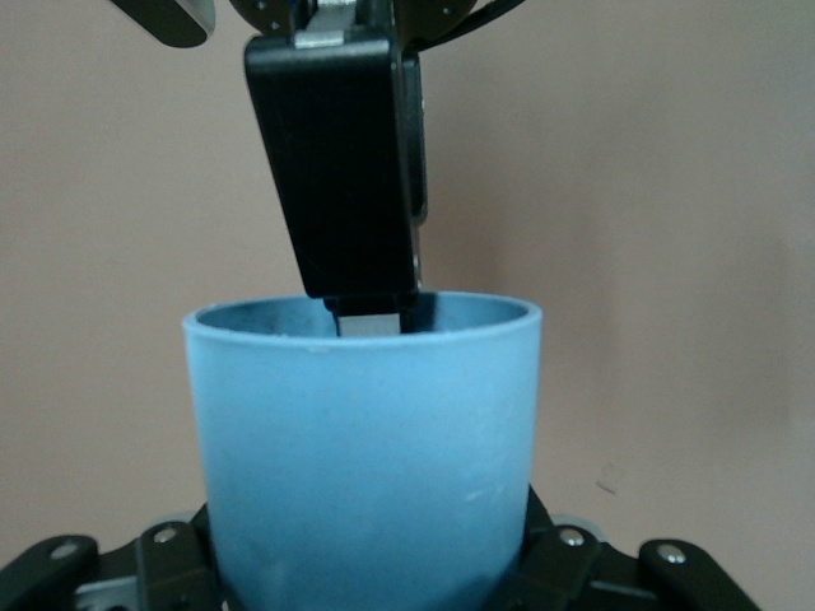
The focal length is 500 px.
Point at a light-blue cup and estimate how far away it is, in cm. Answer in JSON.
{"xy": [366, 461], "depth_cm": 8.1}
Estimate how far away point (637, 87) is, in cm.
45.2
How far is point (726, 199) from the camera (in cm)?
45.4
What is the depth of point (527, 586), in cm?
8.8
